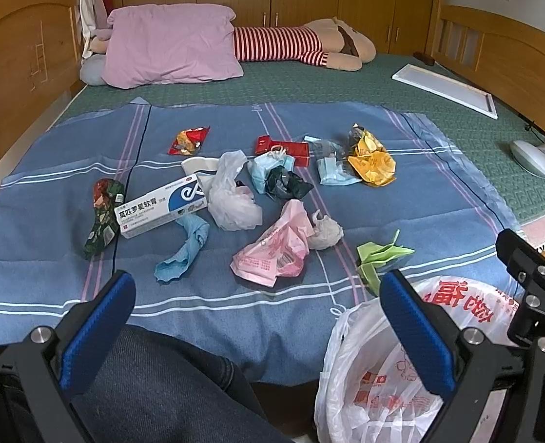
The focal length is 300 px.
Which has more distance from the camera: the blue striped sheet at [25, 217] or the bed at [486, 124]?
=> The bed
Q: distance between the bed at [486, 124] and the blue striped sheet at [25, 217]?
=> 139.1 cm
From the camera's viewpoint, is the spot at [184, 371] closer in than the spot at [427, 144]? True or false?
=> True
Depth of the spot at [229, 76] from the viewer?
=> 93.1 cm
